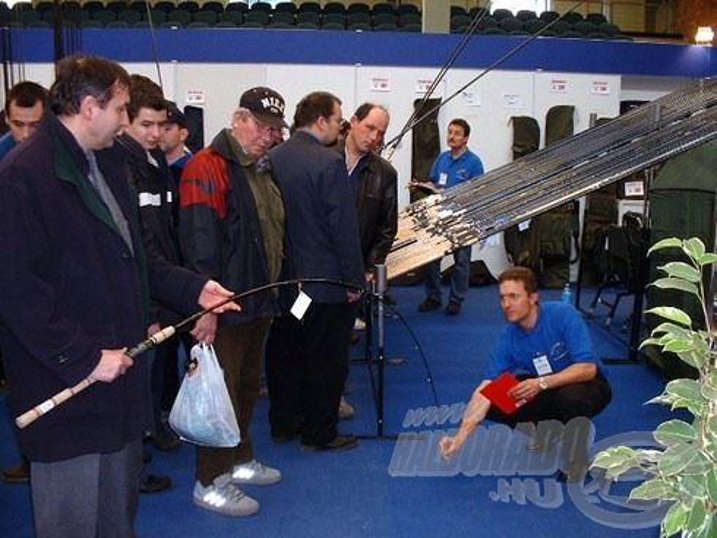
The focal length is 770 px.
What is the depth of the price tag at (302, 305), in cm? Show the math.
Opposite edges: (306, 294), (294, 316)
Physical span ≈ 9.7 cm
Apparent span = √((306 − 294)² + (316 − 294)²) = 25 px
Depth = focal length × physical span ÷ apparent span = 770 × 9.7 ÷ 25 = 298.8 cm
